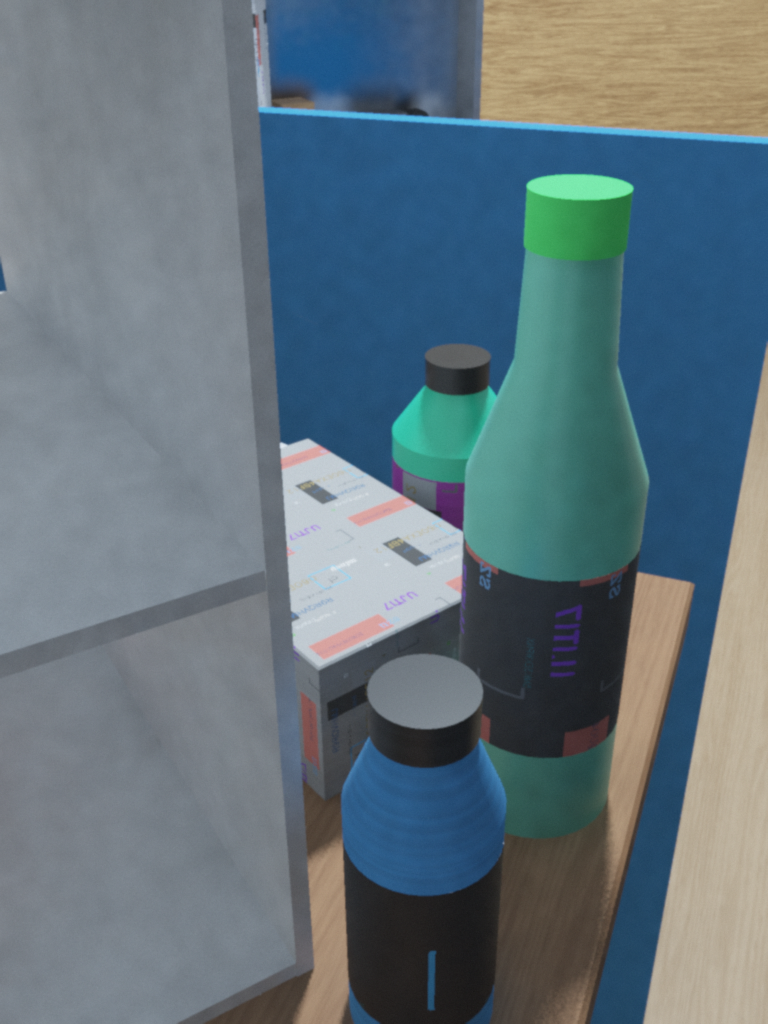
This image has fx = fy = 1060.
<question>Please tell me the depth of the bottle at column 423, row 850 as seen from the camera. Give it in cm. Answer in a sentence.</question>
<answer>The estimated depth of the bottle at column 423, row 850 from the camera is 27.4 centimetres.</answer>
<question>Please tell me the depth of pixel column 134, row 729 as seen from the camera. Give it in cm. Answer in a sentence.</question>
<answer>The estimated depth of pixel column 134, row 729 from the camera is 44.0 centimetres.</answer>
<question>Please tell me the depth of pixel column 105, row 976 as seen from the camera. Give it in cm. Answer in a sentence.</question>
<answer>The estimated depth of pixel column 105, row 976 from the camera is 33.9 centimetres.</answer>
